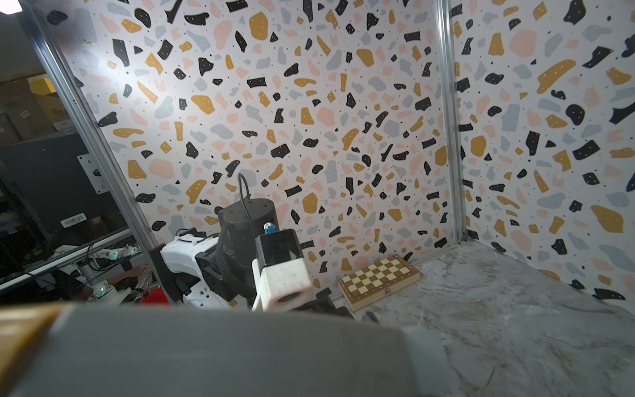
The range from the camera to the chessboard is 72.5 cm.
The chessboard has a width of 11.2 cm.
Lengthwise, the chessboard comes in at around 24.2 cm.
